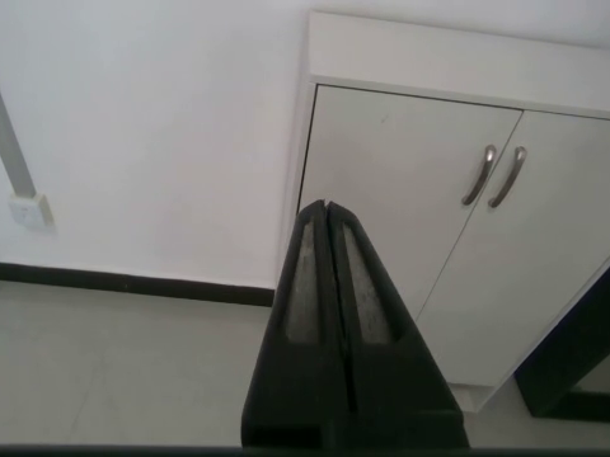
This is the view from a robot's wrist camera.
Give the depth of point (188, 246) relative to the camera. 100.5 cm
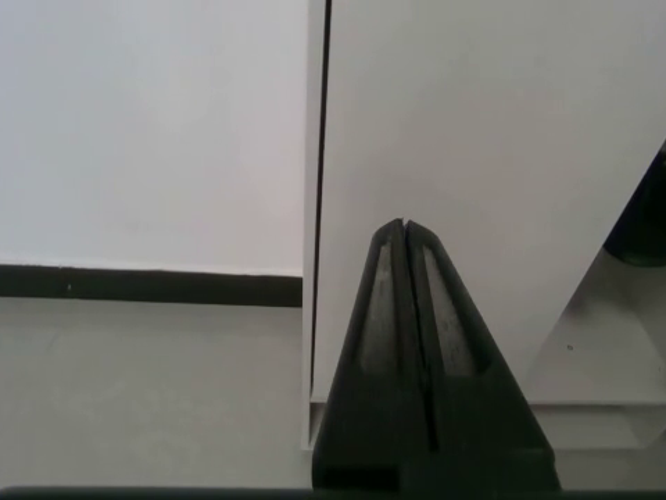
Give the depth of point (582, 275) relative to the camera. 38.1 cm
